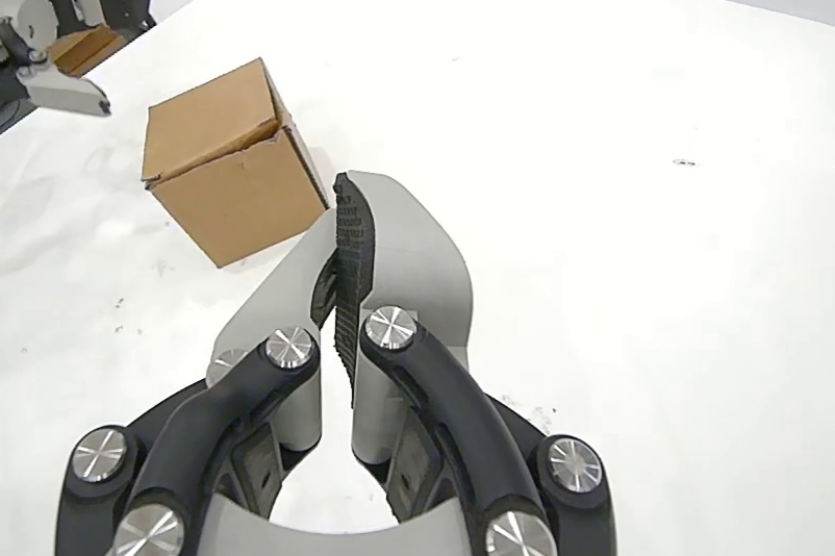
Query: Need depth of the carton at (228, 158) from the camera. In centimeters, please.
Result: 27.6
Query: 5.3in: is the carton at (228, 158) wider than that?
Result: No
